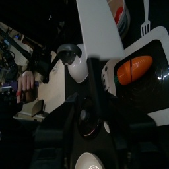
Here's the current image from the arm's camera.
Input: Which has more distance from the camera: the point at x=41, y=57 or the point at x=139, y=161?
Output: the point at x=41, y=57
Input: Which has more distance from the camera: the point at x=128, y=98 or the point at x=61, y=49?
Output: the point at x=61, y=49
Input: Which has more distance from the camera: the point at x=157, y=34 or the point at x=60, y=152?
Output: the point at x=157, y=34
